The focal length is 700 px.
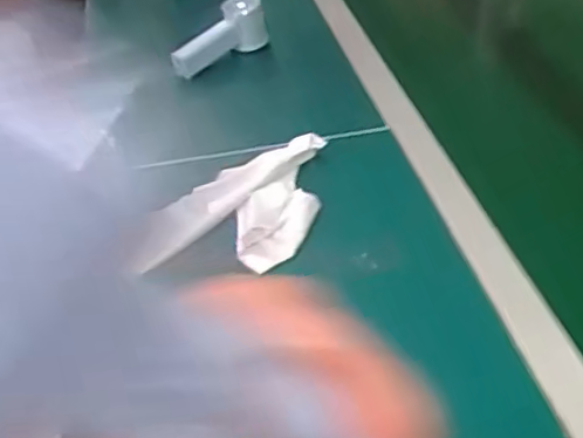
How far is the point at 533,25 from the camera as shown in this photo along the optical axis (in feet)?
4.633

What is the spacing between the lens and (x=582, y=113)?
1.507 m

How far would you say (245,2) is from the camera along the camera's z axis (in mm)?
946

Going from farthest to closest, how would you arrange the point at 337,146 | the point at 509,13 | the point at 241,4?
the point at 509,13, the point at 241,4, the point at 337,146

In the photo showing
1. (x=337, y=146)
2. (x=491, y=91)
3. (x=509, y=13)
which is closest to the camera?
(x=337, y=146)

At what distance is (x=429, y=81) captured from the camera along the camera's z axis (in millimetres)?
1578

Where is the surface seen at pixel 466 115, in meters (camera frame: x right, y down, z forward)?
(0.416, -0.246, 1.637)

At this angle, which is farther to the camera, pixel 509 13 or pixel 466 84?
pixel 466 84

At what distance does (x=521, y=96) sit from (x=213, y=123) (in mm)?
822

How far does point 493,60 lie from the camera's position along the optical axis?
5.001 ft

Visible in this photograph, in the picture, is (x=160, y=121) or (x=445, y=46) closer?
(x=160, y=121)

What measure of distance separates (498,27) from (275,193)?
0.929m

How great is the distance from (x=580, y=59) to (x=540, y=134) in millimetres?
220

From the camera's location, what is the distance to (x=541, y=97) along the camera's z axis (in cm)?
152.4

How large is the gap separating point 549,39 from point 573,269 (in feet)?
2.064

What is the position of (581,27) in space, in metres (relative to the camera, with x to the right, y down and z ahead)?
(0.575, -0.380, 1.357)

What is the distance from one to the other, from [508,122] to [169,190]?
98.4 cm

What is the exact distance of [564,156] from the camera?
160.1cm

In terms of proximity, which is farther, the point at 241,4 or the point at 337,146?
the point at 241,4

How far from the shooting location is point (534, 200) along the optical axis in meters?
1.704

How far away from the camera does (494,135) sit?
1648 mm

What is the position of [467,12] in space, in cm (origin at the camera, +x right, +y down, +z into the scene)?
(36.3, -42.5, 142.4)

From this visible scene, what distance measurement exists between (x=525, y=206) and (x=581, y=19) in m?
0.527
